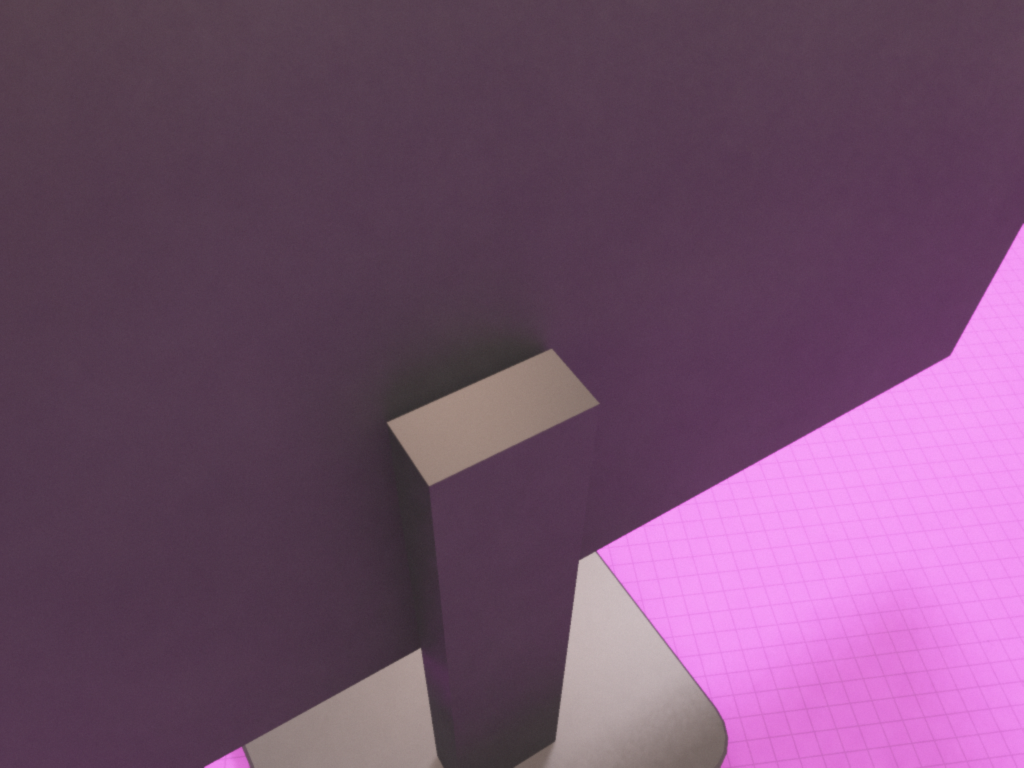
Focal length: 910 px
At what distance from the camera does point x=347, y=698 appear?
About 0.477 m.

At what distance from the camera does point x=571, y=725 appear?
About 0.469 m.

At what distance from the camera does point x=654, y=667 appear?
About 0.490 m.

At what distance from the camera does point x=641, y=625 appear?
About 0.506 m.

